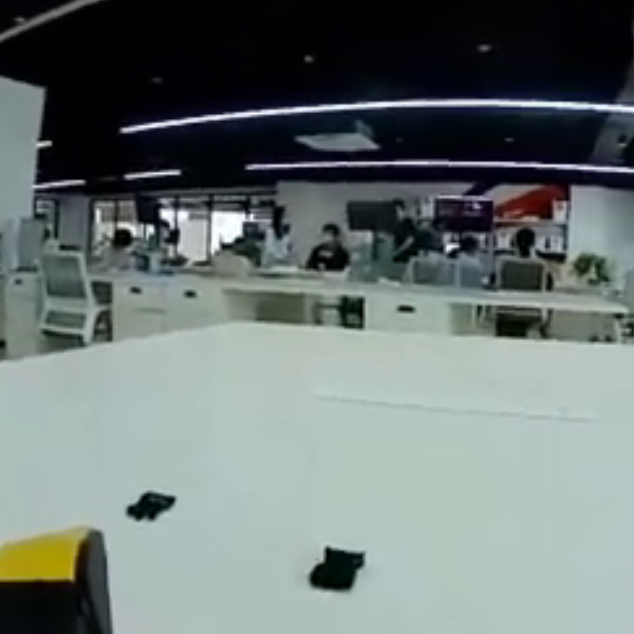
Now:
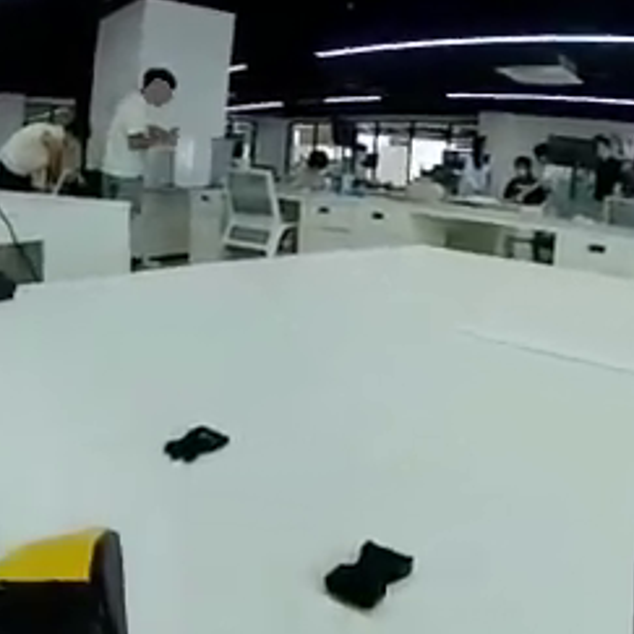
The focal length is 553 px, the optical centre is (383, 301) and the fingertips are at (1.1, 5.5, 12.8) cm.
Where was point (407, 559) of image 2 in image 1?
[359, 556]
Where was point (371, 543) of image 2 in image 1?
[330, 548]
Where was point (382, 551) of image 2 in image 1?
[339, 553]
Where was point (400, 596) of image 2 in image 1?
[364, 585]
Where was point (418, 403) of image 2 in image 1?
[308, 456]
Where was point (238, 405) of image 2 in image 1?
[163, 473]
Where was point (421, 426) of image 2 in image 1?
[319, 472]
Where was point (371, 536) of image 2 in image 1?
[328, 543]
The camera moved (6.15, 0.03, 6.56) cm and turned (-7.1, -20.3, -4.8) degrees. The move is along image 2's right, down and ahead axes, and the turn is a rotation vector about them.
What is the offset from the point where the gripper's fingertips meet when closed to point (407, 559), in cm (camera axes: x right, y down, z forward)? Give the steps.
In image 1: (359, 556)
Lens distortion: large, but it has little effect on this depth
Corrected for the turn = (359, 556) rotated by (7.1, 20.3, 4.8) degrees = (538, 490)
Parallax in x = 538 - 407 = 131 px
Pixels from centre = 538 - 383 = 155 px
Depth = (focal length · move right - pixels from centre · move ahead) / parallax = (553 · 6.15 - 155 · 6.56) / 131 = (3400.95 - 1016.8) / 131 = 2384.15 / 131 = 18.2 cm
Right of the camera ≈ 0.8 cm
Down from the camera ≈ 9.2 cm
Offset = (right, down, depth) - fingertips = (0.8, 9.2, 18.2) - (1.1, 5.5, 12.8) = (-0.3, 3.7, 5.4) cm
Would closing now pinch that exact spot? no
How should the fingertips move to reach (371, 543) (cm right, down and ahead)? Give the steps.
In image 1: (330, 548)
Lens distortion: large, but it has little effect on this depth
Corrected for the turn = (330, 548) rotated by (7.1, 20.3, 4.8) degrees = (510, 477)
Parallax in x = 510 - 371 = 139 px
Pixels from centre = 510 - 383 = 127 px
Depth = (focal length · move right - pixels from centre · move ahead) / parallax = (553 · 6.15 - 127 · 6.56) / 139 = (3400.95 - 833.12) / 139 = 2567.83 / 139 = 18.5 cm
Right of the camera ≈ -0.4 cm
Down from the camera ≈ 8.7 cm
Offset = (right, down, depth) - fingertips = (-0.4, 8.7, 18.5) - (1.1, 5.5, 12.8) = (-1.5, 3.2, 5.7) cm
Would closing now pinch that exact spot? no
